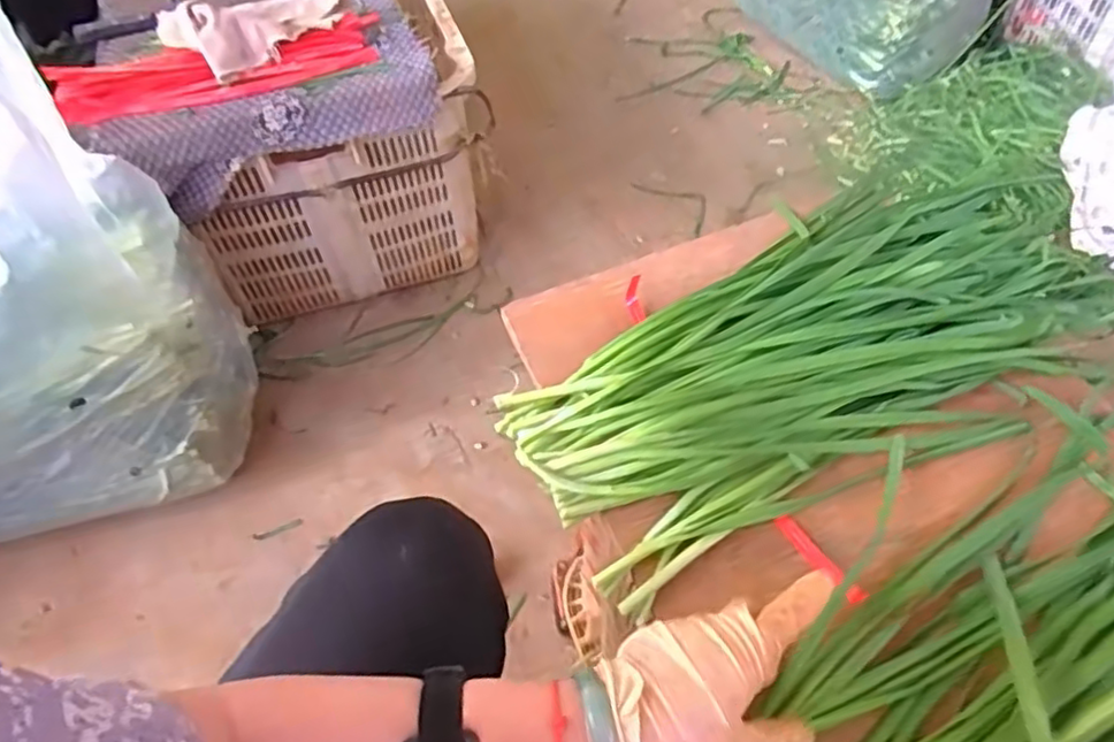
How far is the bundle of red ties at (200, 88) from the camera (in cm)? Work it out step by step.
Endpoints: (53, 99), (369, 43)
Actual span ≈ 38.9 cm
Span in the image = √((369 − 53)² + (99 − 43)²) = 321 px
Focal length ≈ 730 px
Depth = focal length × actual span / span in the image = 730 × 38.9 / 321 = 88.5 cm
